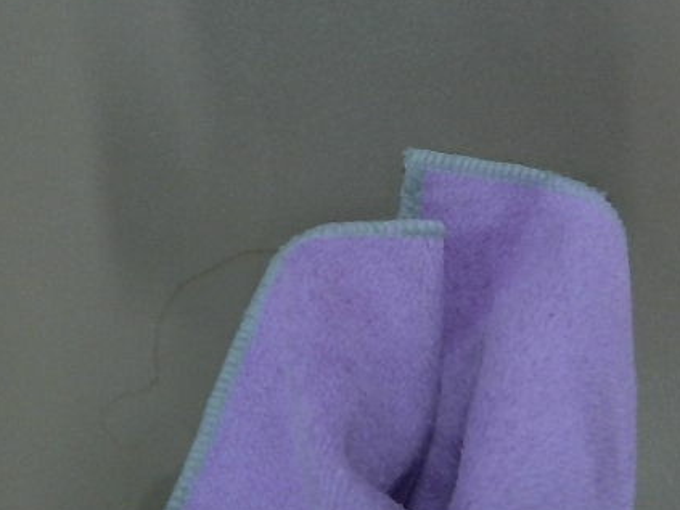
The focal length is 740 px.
- depth of the spot at pixel [209, 221]: 23.1 centimeters
- the spot at pixel [574, 2] → the spot at pixel [79, 449] length: 20.7 centimeters
- the spot at pixel [79, 449] distance from viewpoint: 24.6 centimeters
- the spot at pixel [29, 189] depth estimate: 23.5 centimeters
- depth reading for the spot at pixel [574, 2]: 21.2 centimeters
- viewer distance to the spot at pixel [42, 222]: 23.6 centimeters
- farther target (the spot at pixel [172, 143], the spot at pixel [407, 436]): the spot at pixel [172, 143]
